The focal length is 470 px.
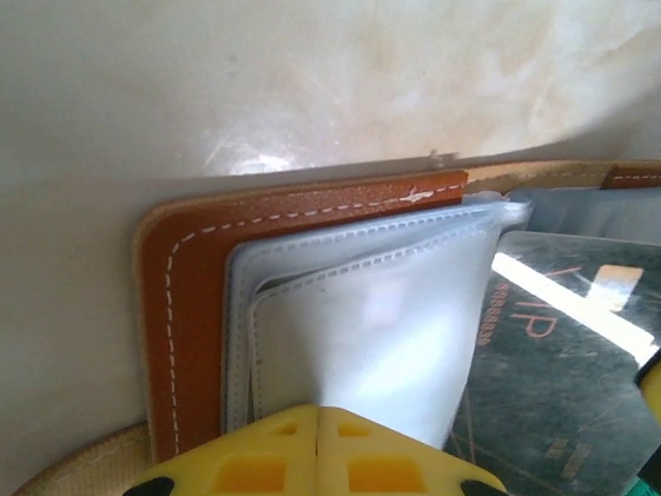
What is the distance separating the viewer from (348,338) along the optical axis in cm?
8.4

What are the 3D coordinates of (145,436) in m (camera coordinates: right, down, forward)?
(-0.032, 0.032, 0.077)

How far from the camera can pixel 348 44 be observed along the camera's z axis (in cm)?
6.1

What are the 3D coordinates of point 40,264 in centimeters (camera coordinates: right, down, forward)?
(-3.5, 0.2, 5.4)

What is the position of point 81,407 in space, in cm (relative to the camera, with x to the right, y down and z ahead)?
(-3.8, 2.4, 6.8)

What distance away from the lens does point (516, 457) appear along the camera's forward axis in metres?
0.125

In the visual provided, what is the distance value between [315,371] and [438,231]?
0.034 metres

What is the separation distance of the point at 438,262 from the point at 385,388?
30mm

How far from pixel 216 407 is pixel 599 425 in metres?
0.097

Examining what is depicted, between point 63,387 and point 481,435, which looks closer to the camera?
point 63,387

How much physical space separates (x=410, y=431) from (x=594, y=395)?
4.5 cm

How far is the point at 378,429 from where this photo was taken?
7.9cm

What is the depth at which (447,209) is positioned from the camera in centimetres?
8.4

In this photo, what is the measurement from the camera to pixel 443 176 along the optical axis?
0.265 ft

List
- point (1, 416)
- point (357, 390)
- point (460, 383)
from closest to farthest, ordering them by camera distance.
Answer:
point (1, 416), point (357, 390), point (460, 383)

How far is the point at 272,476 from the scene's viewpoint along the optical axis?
0.230 ft

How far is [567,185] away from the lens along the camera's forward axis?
10.4cm

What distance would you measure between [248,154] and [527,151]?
0.062 meters

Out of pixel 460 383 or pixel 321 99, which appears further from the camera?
pixel 460 383

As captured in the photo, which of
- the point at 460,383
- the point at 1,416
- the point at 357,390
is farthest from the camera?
the point at 460,383

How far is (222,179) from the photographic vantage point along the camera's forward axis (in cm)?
6.2

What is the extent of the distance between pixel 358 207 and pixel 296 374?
31mm

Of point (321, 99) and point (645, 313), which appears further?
point (645, 313)
